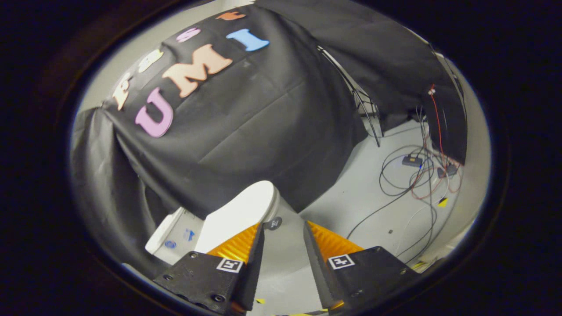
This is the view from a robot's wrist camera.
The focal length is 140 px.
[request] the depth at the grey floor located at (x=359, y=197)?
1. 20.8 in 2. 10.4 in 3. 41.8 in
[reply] 1.
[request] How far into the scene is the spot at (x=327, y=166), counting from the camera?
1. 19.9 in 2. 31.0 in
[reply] 2.
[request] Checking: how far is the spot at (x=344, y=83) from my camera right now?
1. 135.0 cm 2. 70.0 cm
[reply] 2.
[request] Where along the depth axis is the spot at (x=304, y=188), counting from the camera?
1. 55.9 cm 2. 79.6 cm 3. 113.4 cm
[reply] 2.
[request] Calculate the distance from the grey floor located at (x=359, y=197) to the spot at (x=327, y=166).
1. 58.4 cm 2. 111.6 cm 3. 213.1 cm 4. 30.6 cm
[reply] 4.
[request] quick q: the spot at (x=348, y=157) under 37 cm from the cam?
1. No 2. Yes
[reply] 1.
